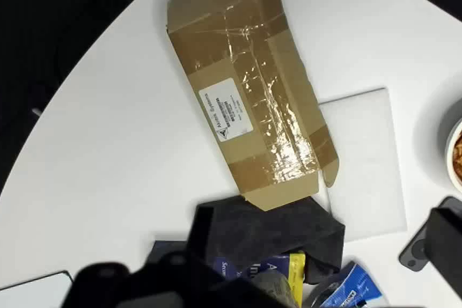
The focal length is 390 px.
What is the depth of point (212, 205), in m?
0.62
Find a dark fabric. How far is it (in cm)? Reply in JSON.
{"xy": [255, 234], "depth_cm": 58.1}
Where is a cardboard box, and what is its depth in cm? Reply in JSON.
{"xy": [229, 33], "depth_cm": 49.6}
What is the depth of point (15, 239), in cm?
64.6
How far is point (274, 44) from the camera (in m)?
0.50
